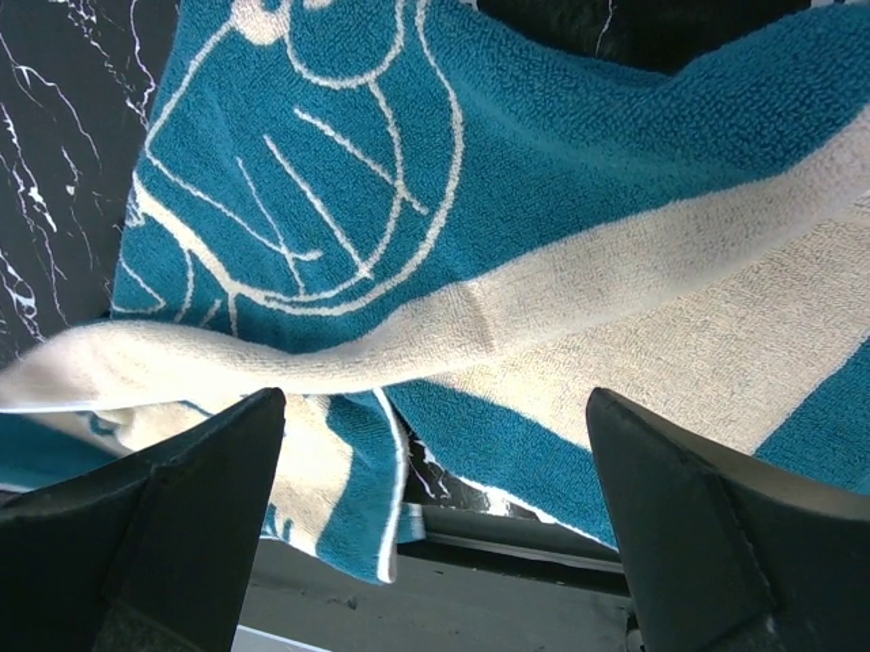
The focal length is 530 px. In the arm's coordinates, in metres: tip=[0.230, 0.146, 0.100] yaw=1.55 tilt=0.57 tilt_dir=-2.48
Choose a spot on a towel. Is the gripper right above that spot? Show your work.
Towel: at (437, 224)
Going straight down, the gripper lands at: (496, 319)
Gap right in the image ≈ -0.026 m
Gap up in the image ≈ 0.032 m
Image right, in the arm's axes = (cos(yaw), sin(yaw)) = (cos(1.55), sin(1.55)) = (0.021, 1.000)
Image up, in the arm's axes = (-sin(yaw), cos(yaw)) = (-1.000, 0.021)
Move = gap right × image right + gap up × image up = -0.026 × (0.021, 1.000) + 0.032 × (-1.000, 0.021) = (-0.033, -0.025) m
Target = tip + move = (0.230, 0.146) + (-0.033, -0.025) = (0.197, 0.121) m
Length of the move = √((-0.033)² + (-0.025)²) = 0.041 m
Lined up (within 0.02 m)? 0.041 ≥ 0.02, so no
